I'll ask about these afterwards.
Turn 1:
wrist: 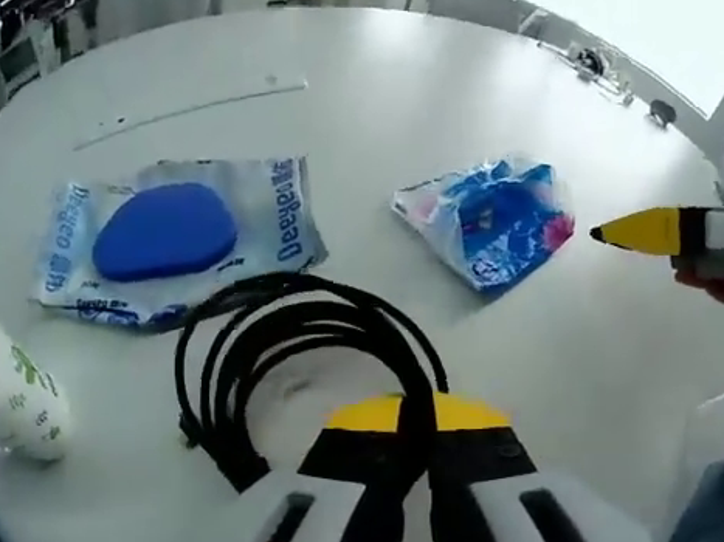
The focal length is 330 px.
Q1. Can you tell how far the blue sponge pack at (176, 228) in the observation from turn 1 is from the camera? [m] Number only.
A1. 0.189

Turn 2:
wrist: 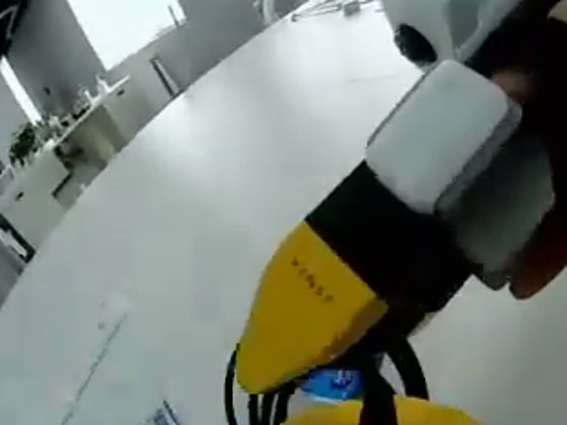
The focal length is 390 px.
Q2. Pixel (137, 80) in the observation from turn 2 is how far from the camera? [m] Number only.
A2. 3.248

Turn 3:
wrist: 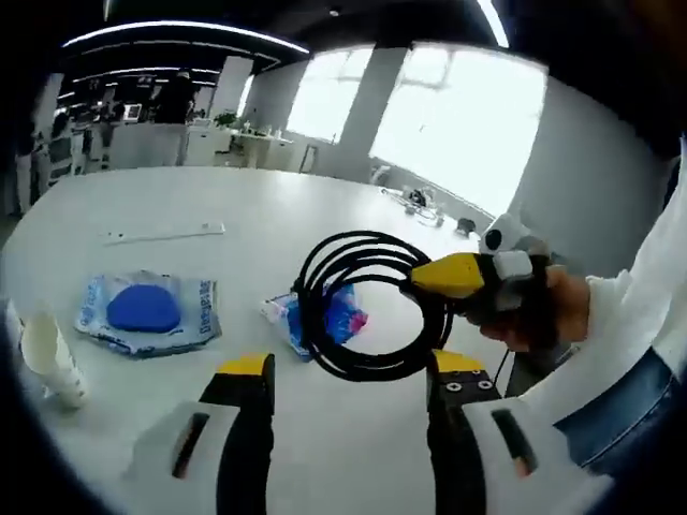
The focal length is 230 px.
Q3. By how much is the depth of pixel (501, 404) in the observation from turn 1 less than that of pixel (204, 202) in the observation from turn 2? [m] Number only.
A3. 0.354

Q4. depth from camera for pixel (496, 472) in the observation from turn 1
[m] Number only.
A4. 0.064

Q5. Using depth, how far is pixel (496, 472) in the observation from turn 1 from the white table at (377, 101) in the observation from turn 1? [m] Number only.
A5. 0.373

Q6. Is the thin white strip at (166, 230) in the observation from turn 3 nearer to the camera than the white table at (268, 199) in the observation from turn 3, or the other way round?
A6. thin white strip

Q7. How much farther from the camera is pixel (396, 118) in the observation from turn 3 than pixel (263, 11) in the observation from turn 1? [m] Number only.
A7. 1.708

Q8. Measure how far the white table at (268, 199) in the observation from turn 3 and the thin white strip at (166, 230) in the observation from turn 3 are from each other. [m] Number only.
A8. 0.357

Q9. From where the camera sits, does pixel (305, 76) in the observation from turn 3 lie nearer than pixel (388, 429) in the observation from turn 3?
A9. no

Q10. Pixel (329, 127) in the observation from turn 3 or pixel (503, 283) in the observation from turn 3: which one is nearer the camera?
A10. pixel (503, 283) in the observation from turn 3

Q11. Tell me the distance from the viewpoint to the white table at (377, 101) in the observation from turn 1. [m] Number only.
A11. 0.343

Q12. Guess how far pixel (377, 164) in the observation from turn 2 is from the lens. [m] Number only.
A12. 0.076

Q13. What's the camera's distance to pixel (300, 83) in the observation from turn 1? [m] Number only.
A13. 0.352

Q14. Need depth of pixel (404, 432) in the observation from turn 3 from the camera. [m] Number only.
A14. 0.191

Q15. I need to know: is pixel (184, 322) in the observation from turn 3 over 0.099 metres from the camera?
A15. yes

